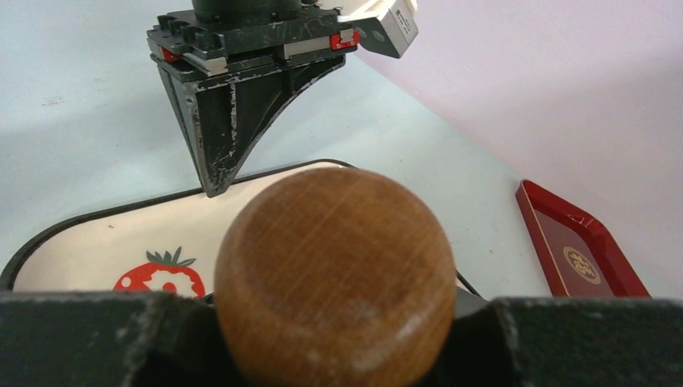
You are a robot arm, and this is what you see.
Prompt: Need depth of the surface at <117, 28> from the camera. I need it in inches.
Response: Roughly 13.8 in.

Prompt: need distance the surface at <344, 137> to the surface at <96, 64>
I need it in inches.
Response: Just about 9.6 in.

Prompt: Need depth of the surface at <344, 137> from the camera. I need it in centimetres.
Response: 40.1 cm or so.

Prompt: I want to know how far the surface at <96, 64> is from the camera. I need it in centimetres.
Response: 29.9 cm or so.

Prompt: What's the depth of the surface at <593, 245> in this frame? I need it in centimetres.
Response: Around 50.0 cm.

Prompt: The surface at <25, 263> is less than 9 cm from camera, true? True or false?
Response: false

